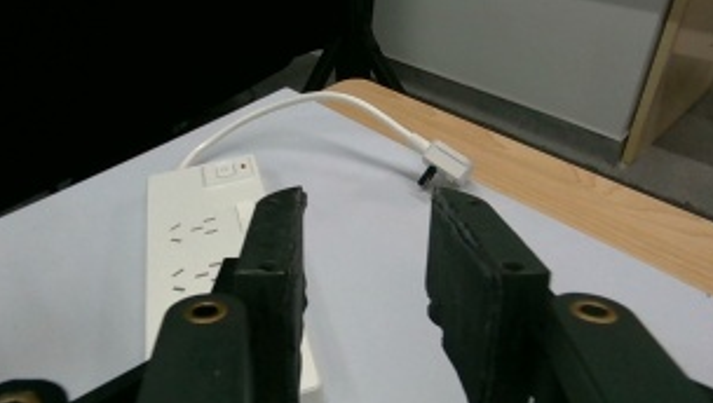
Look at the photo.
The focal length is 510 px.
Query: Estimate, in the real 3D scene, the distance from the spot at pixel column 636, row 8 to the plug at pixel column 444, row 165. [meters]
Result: approximately 1.09 m
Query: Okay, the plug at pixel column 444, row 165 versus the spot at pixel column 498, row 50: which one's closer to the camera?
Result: the plug at pixel column 444, row 165
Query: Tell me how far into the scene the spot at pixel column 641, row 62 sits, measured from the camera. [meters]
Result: approximately 1.25 m
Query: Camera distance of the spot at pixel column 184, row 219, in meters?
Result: approximately 0.34 m
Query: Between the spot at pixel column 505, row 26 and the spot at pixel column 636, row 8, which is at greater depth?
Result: the spot at pixel column 505, row 26
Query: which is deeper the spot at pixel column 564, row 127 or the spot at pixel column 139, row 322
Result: the spot at pixel column 564, row 127
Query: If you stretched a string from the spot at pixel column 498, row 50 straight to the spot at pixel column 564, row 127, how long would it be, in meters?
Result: approximately 0.28 m
